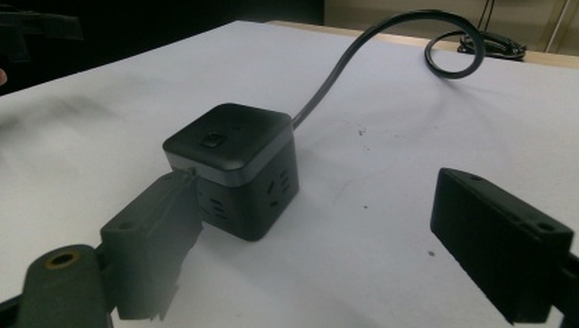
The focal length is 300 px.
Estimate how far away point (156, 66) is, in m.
0.47
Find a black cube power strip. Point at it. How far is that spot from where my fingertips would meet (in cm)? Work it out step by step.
Where the fingertips would meet: pixel (312, 181), depth ~ 11.2 cm
Black cube power strip: pixel (235, 145), depth ~ 15.7 cm
Forward = object depth - fingertip depth = 15.7 - 11.2 = 4.5 cm
Right of the fingertips ~ -3.7 cm
Down from the fingertips ~ -1.6 cm
Straight-line distance = sqrt(forward**2 + right**2 + down**2) = sqrt(4.5**2 + (-3.7)**2 + (-1.6)**2) = 6.0 cm
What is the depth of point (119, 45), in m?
0.76
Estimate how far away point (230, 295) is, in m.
0.15
